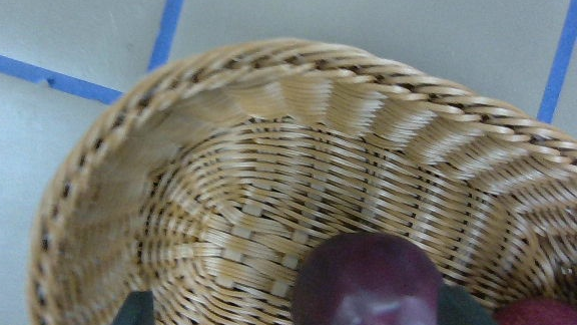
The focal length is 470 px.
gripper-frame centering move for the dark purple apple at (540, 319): 13 cm right / 5 cm down.
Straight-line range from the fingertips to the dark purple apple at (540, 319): 16 cm.
